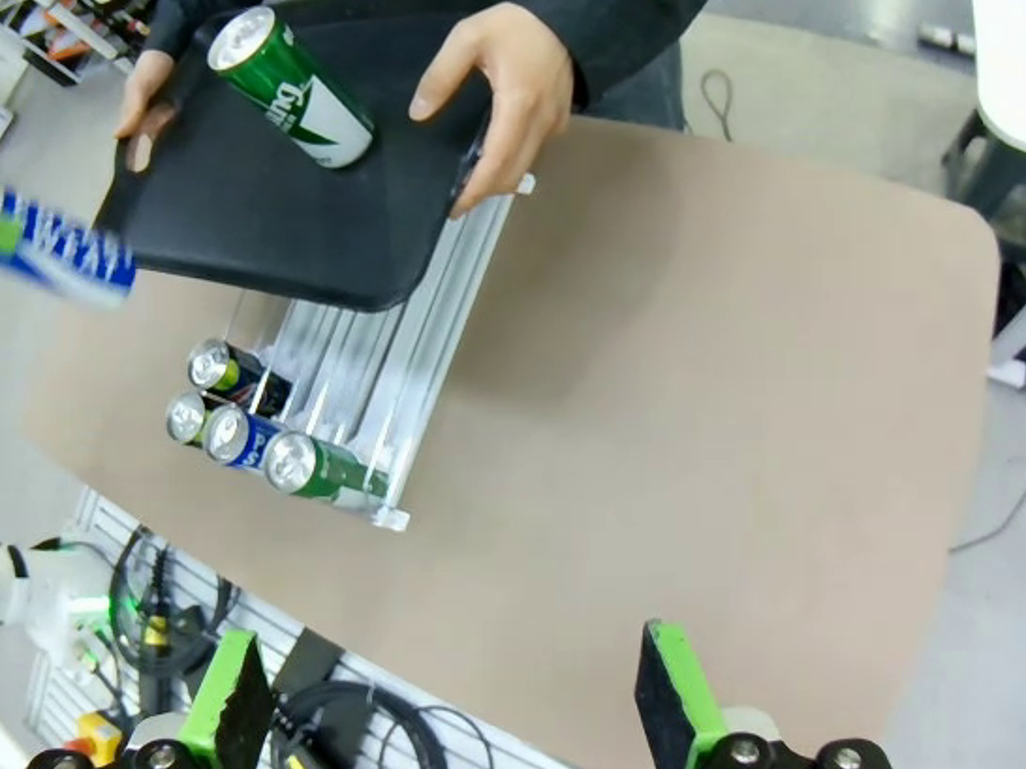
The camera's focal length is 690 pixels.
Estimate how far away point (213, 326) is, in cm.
79.3
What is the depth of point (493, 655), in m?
0.583
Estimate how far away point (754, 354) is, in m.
0.557
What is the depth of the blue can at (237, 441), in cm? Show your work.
Real size ~ 4.5 cm
Endpoints: (228, 464), (249, 416)
Size in pixels = sqrt((249 - 228)**2 + (464 - 416)**2) = 52 px
Depth = focal length * real size / size in pixels = 690 * 4.5 / 52 = 59.7 cm
